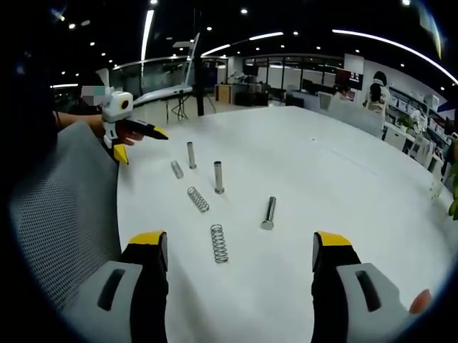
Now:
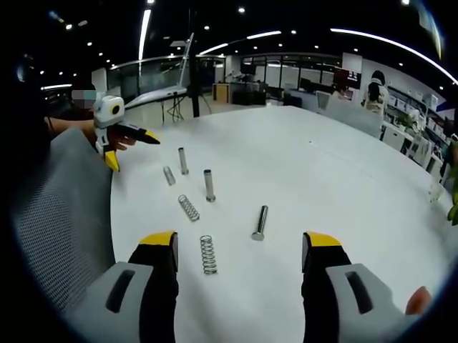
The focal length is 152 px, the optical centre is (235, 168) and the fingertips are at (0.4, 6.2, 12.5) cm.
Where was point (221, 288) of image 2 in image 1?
[231, 278]
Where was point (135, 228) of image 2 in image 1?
[142, 220]
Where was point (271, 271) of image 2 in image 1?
[281, 260]
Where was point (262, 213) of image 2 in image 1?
[271, 204]
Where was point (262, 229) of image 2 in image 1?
[272, 218]
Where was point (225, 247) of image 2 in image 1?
[235, 237]
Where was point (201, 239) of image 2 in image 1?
[211, 229]
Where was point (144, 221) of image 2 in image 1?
[151, 213]
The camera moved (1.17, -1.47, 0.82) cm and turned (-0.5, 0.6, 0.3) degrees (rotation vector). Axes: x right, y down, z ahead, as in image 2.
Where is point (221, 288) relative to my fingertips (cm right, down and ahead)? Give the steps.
Same point in image 1: (231, 278)
Lens distortion: too large to triangulate
Estimated depth ≈ 13.1 cm
Right of the camera ≈ -1.6 cm
Down from the camera ≈ 13.4 cm
Offset = (right, down, depth) − fingertips = (-1.6, 13.4, 13.1) − (0.4, 6.2, 12.5) = (-2.0, 7.2, 0.6) cm
Between the fingers? no
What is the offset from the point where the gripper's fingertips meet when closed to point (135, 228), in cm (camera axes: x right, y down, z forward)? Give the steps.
Same point in image 1: (142, 220)
Lens distortion: too large to triangulate
Estimated depth ≈ 19.0 cm
Right of the camera ≈ -15.9 cm
Down from the camera ≈ 9.5 cm
Offset = (right, down, depth) − fingertips = (-15.9, 9.5, 19.0) − (0.4, 6.2, 12.5) = (-16.3, 3.3, 6.5) cm
Between the fingers? no
